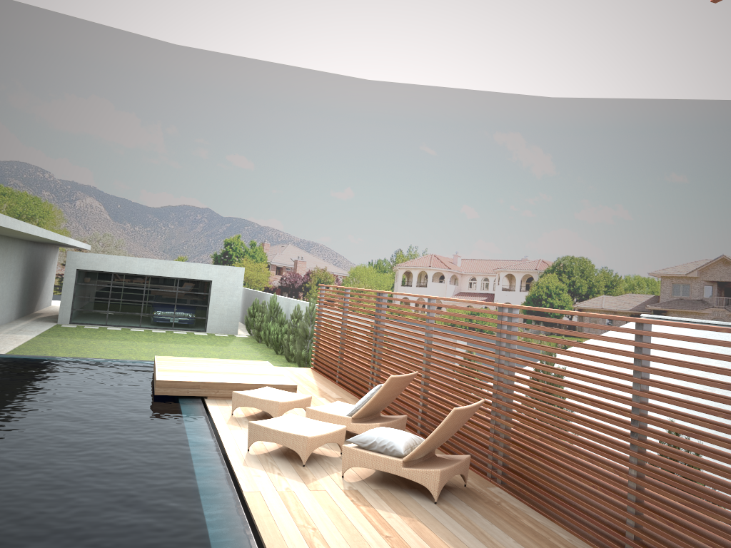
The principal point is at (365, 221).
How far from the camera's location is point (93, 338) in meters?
20.2

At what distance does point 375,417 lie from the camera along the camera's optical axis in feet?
25.2

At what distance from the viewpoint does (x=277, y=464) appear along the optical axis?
6126 mm

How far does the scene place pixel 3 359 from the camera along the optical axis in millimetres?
10714

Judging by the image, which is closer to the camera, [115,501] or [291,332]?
[115,501]

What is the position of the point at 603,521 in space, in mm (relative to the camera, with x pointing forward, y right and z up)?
(4754, 1794, -2263)

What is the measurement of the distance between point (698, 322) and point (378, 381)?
9028 millimetres

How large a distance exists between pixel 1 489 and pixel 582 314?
15.6 feet

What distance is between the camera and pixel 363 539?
4494 mm

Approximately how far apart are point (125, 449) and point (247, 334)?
67.9 feet

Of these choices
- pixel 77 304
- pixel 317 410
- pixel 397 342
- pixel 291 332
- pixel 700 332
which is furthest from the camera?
pixel 77 304

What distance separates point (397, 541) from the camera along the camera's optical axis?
4.52 metres

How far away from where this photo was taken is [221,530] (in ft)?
14.6

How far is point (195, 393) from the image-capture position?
350 inches

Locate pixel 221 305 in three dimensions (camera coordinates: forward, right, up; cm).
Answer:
(2594, -591, -345)

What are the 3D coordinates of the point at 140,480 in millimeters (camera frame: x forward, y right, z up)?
(5330, -1903, -2194)

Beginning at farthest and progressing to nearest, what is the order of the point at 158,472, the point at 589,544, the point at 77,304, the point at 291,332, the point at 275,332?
the point at 77,304
the point at 275,332
the point at 291,332
the point at 158,472
the point at 589,544

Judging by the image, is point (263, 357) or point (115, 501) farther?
point (263, 357)

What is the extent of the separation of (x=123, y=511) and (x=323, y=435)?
85.5 inches

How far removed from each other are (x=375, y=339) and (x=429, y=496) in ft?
14.0

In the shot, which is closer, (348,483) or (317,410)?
(348,483)

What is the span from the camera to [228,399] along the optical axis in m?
9.03

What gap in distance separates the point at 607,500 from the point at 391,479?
2030 millimetres
